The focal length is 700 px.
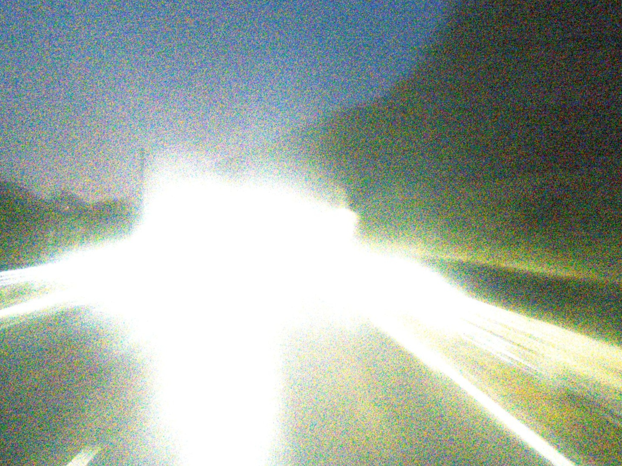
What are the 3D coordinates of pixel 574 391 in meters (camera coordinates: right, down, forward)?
(2.43, 1.40, 6.46)

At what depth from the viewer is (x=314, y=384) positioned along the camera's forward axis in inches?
289

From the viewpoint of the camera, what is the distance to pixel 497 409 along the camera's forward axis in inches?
253

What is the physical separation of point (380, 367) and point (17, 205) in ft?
42.7

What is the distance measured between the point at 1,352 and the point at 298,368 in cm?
428

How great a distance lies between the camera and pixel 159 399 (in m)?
6.66

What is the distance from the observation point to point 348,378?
7.74 m

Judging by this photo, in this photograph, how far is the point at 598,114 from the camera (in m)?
35.7

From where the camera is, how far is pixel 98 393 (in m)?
6.85

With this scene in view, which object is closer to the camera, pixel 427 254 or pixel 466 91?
pixel 427 254

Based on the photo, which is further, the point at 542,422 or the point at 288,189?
the point at 288,189

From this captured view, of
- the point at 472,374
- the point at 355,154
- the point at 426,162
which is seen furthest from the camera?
the point at 426,162

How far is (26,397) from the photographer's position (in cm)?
674

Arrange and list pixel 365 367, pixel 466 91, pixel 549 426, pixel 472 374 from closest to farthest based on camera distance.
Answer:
1. pixel 549 426
2. pixel 472 374
3. pixel 365 367
4. pixel 466 91

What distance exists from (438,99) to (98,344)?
4307cm

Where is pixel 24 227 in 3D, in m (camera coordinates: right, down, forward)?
(-7.78, -0.15, 18.96)

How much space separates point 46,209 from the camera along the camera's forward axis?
20963mm

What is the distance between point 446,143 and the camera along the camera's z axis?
61.8 m

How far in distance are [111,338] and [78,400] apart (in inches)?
157

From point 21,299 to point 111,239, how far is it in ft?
44.4

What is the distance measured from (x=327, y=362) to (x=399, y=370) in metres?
1.08

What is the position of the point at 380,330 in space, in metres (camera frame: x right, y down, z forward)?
(1.17, 1.57, 11.78)

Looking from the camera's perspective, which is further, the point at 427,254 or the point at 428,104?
the point at 428,104
